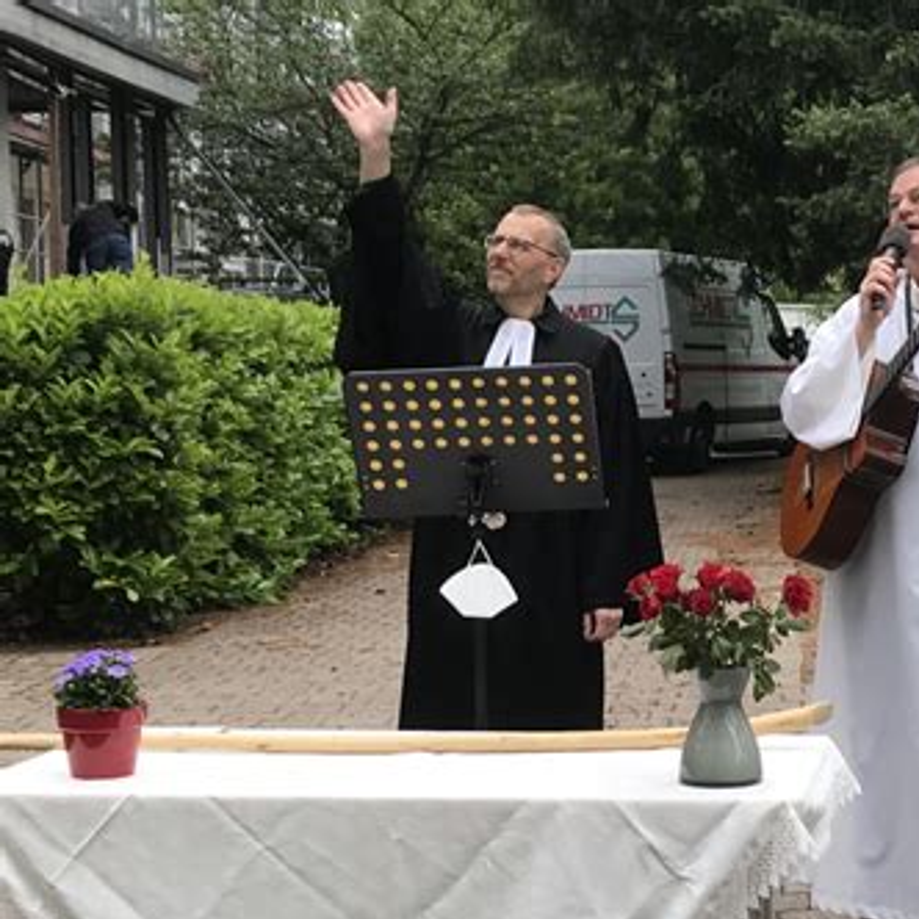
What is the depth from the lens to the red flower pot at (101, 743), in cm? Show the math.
Edges: (57, 719), (144, 719)
True span parallel to the image plane ≈ 16.5 cm
Apparent span = 144 - 57 = 87 px
Focal length ≈ 1870 px
Depth = focal length * true span / apparent span = 1870 * 16.5 / 87 = 354.7 cm
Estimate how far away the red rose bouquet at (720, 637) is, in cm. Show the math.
Edges: (626, 626), (809, 625)
True span parallel to the image plane ≈ 35.1 cm
Apparent span = sqrt((809 - 626)^2 + (626 - 625)^2) = 183 px
Depth = focal length * true span / apparent span = 1870 * 35.1 / 183 = 358.7 cm
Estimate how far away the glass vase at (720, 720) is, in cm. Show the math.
Edges: (721, 668), (721, 787)
True span parallel to the image plane ≈ 21.9 cm
Apparent span = 787 - 668 = 119 px
Depth = focal length * true span / apparent span = 1870 * 21.9 / 119 = 344.1 cm
